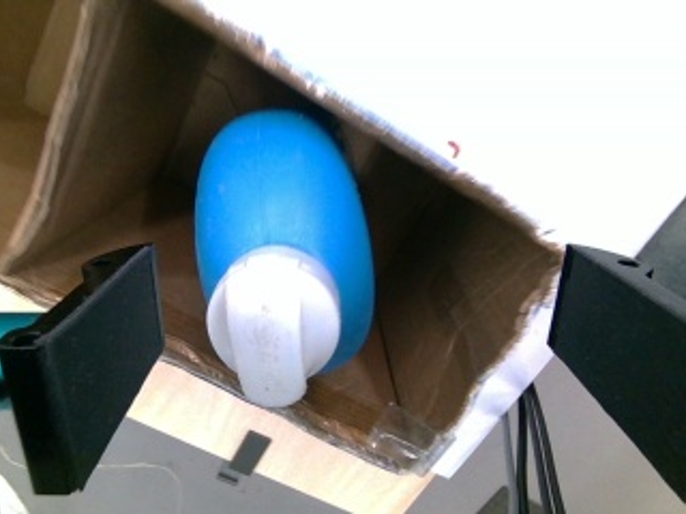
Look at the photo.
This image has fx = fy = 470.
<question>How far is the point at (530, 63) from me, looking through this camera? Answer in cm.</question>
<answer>~27.7 centimeters.</answer>
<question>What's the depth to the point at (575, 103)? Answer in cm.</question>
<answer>~28.6 centimeters.</answer>
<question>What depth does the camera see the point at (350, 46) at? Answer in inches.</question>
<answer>~10.6 inches.</answer>
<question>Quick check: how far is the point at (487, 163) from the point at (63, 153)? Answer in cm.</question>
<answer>~24.0 centimeters.</answer>
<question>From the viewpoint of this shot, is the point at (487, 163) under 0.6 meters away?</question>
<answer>Yes.</answer>
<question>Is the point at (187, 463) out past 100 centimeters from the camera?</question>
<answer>No.</answer>
